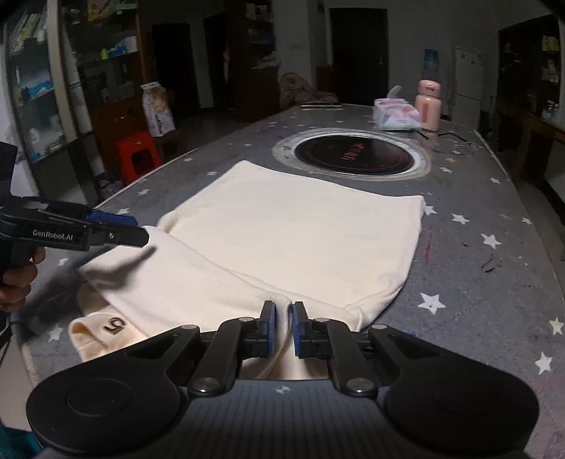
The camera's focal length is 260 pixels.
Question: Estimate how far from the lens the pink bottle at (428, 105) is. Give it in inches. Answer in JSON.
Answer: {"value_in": 22.3}

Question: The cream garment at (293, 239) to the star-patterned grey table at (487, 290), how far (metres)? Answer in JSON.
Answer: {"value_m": 0.201}

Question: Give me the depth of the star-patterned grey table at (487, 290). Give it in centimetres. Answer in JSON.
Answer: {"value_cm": 18.9}

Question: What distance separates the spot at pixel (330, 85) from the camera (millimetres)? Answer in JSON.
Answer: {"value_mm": 3714}

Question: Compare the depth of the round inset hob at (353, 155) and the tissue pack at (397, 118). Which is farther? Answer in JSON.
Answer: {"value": "tissue pack"}

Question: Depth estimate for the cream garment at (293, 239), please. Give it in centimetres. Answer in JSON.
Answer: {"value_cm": 25.8}

